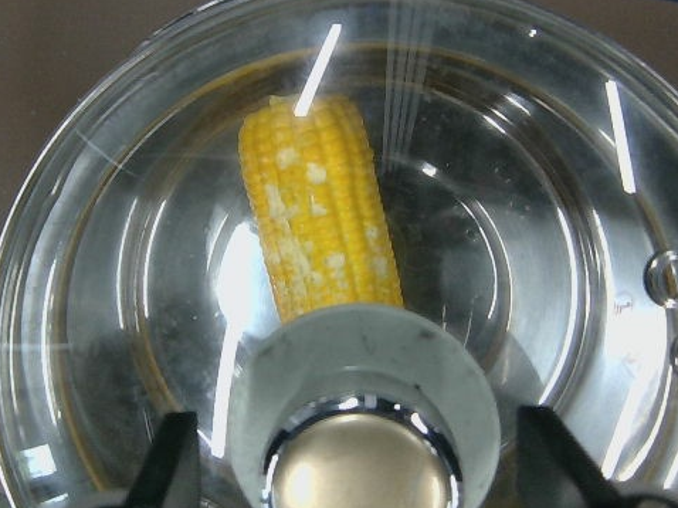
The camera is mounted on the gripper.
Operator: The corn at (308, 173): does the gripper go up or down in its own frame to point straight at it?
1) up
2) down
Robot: 1)
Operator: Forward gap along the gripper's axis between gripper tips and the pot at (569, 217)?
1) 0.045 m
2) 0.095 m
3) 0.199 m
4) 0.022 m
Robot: 2)
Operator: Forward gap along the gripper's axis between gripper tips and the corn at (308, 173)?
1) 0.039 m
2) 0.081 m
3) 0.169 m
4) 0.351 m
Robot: 2)
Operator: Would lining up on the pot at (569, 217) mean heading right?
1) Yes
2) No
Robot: 1)
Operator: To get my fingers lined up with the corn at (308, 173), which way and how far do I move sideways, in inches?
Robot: Left: 0.4 in.
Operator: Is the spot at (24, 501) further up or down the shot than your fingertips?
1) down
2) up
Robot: 1)
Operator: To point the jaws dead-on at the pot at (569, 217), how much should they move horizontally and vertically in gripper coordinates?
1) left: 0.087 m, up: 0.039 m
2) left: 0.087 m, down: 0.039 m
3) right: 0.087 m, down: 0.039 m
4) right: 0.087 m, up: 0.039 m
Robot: 4)
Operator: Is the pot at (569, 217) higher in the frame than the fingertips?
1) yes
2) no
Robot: 1)
